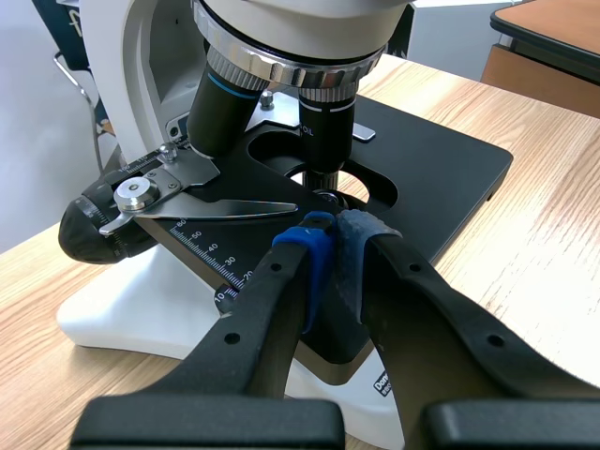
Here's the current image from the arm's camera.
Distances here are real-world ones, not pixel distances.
### Point [162, 73] and point [191, 235]: distance?
around 0.100 metres

### What is the depth value of point [516, 314]?
around 0.321 metres

### Can you tell how far point [300, 373] is from the camera?
around 0.232 metres

### camera to point [565, 193] distance pls
around 0.423 metres

### i need the depth for point [191, 235]
around 0.145 metres

### What distance separates point [22, 247] from the camera?
around 0.393 metres

### Where along the depth axis is point [17, 156], counting from the camera?
around 1.089 metres

### Estimate the distance that separates point [300, 373] and point [22, 247].
around 0.348 metres

